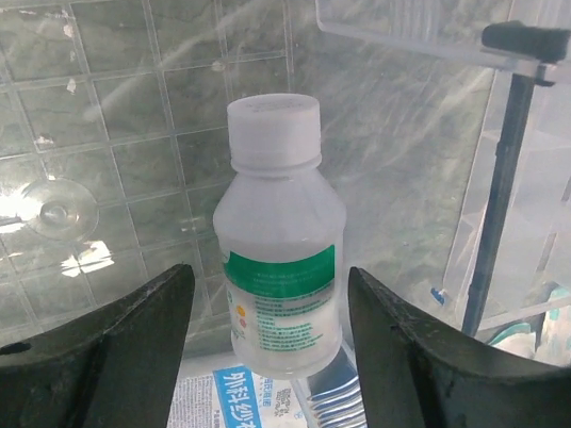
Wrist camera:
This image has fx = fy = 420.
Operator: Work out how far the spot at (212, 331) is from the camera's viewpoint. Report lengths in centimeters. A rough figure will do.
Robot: roughly 19 cm
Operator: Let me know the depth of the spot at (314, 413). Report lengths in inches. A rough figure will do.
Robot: roughly 9 in
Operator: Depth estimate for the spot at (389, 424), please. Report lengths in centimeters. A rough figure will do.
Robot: roughly 9 cm
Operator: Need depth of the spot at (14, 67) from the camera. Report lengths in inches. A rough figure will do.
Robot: roughly 5 in
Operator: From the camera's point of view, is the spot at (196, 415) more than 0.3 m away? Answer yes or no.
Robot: no
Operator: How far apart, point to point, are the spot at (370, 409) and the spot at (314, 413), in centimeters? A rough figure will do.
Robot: roughly 12 cm
